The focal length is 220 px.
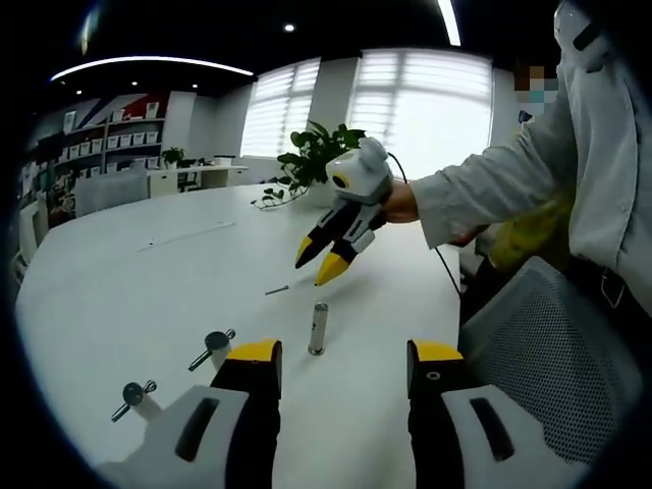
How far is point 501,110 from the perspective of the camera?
1.446 meters

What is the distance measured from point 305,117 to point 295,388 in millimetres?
3366

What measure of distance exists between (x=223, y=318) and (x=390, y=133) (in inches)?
99.68

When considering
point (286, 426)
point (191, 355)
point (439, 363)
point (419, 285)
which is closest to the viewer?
point (439, 363)

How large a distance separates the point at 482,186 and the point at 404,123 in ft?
7.662

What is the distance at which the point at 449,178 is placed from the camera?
0.270 meters

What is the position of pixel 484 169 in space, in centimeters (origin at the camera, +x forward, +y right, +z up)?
(24.1, 20.4, 11.2)

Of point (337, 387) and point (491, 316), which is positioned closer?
point (337, 387)

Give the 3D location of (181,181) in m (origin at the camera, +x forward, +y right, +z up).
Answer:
(3.034, -2.929, 1.231)

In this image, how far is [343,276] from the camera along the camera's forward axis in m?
0.384

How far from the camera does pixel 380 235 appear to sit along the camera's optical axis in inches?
25.86

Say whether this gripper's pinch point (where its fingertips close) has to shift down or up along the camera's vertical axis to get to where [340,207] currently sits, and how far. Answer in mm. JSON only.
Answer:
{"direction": "up", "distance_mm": 119}

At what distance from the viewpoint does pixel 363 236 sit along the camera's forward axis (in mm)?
271

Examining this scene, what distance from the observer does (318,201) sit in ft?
2.781

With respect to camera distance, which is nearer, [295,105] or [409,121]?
[409,121]

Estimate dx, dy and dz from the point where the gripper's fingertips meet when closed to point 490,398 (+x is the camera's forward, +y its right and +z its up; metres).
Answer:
(-0.070, 0.047, 0.008)

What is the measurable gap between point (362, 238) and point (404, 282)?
17.6 centimetres

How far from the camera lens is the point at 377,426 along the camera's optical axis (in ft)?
0.453

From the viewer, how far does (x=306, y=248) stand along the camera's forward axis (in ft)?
1.017

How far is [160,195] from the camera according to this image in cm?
191.5

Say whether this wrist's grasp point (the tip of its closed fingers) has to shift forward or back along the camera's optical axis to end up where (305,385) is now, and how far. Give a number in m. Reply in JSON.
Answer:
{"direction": "forward", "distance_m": 0.056}

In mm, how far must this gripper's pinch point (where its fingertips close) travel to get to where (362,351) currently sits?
126

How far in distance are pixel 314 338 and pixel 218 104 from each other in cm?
581.2

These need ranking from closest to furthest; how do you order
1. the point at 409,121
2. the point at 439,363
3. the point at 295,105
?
the point at 439,363 → the point at 409,121 → the point at 295,105

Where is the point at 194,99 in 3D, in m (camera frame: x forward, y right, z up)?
(3.254, -3.465, 3.527)

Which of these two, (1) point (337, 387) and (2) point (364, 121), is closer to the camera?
(1) point (337, 387)

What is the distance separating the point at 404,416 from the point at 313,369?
0.103 metres
